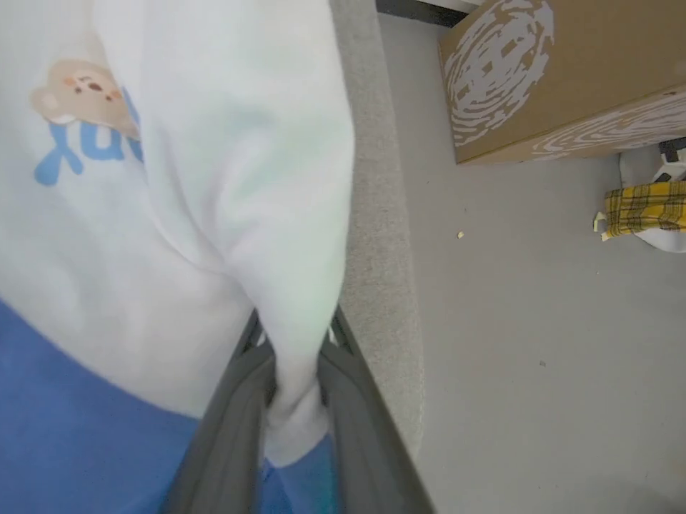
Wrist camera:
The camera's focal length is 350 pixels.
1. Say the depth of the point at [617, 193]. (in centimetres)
91.0cm
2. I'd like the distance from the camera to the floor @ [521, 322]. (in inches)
29.4in
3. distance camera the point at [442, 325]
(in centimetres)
65.0cm
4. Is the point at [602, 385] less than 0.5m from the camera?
no
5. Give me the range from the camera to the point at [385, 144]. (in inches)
9.1in
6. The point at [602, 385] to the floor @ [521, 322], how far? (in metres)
0.305m
